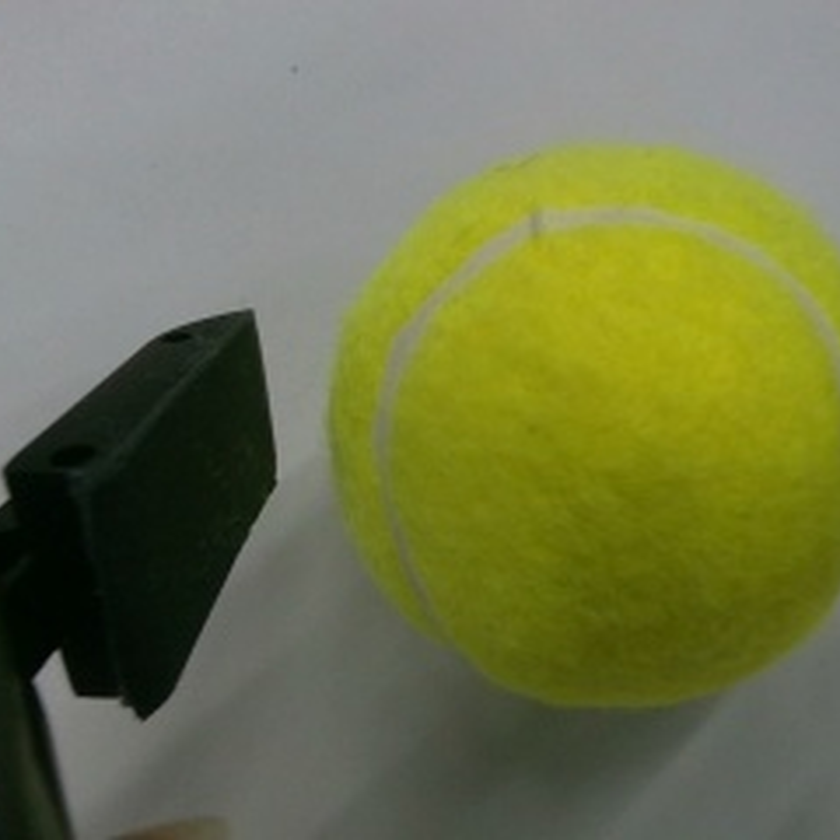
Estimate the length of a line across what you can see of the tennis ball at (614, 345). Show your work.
True span ≈ 5.7 cm
Opposite edges: (614, 145), (614, 705)
Span in pixels = 705 − 145 = 560 px
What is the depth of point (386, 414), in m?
0.072
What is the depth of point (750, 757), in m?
0.114
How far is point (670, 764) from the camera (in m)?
0.113
